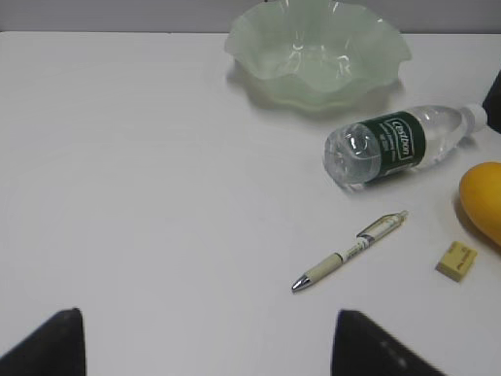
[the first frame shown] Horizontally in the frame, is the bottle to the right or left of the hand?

right

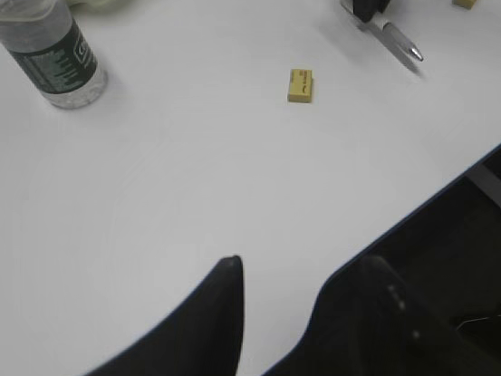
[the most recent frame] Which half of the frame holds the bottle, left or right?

left

